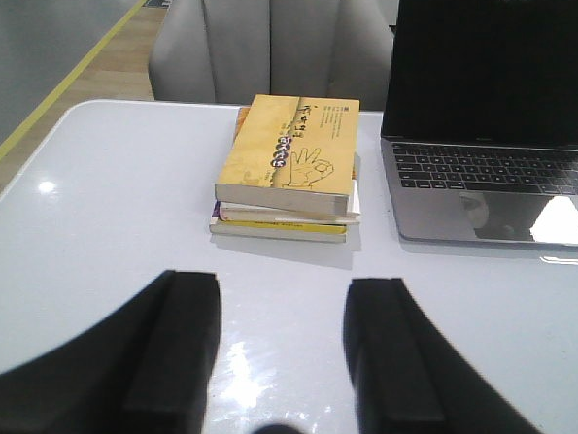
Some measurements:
Question: How far is the spot at pixel (450, 94) from me, looking through this camera?
Answer: 25.6 inches.

Question: Find the real distance, not the image one, between the spot at pixel (130, 113) and the spot at pixel (19, 202).
Answer: 9.0 inches.

Question: Which would the camera see as farther away: the spot at pixel (403, 417) or the spot at pixel (130, 113)?
Answer: The spot at pixel (130, 113).

